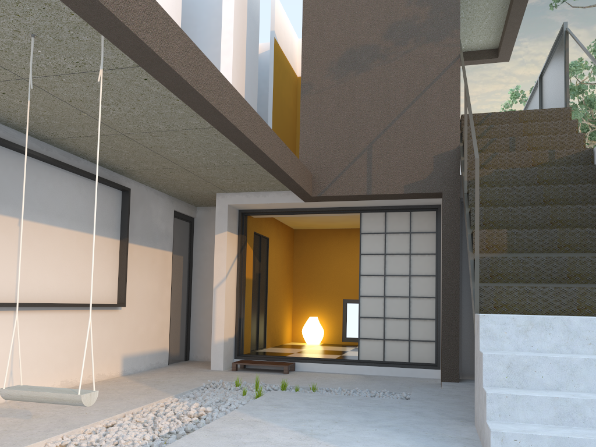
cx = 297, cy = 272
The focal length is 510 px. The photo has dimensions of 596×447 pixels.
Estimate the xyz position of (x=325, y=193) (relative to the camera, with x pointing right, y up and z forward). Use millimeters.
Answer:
(309, 878, 5745)

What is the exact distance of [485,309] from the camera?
3404 mm

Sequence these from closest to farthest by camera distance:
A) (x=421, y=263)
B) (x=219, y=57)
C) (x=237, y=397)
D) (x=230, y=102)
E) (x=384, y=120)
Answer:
(x=230, y=102) < (x=237, y=397) < (x=384, y=120) < (x=421, y=263) < (x=219, y=57)

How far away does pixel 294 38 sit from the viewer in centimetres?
935

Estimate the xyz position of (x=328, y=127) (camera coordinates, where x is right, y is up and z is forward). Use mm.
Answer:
(344, 1626, 5789)

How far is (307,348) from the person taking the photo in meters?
8.11

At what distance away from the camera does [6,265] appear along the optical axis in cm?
406

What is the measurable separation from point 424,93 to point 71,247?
3943 mm

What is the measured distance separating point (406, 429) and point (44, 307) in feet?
10.6

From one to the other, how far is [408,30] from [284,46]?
3629mm

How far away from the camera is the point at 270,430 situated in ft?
10.2

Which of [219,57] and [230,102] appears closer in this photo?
[230,102]

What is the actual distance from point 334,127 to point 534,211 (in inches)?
99.4

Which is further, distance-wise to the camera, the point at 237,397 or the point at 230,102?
the point at 237,397

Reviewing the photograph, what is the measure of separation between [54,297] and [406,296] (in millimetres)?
3840

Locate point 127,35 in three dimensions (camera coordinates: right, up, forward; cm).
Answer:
(-78, 108, 235)

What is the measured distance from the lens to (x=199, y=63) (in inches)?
118

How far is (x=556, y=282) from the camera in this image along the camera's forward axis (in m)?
3.52

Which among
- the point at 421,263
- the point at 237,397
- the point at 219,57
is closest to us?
the point at 237,397

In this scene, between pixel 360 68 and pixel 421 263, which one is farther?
pixel 421 263

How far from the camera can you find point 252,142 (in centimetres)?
390

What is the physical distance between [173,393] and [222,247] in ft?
7.30

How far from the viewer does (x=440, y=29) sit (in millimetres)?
5546
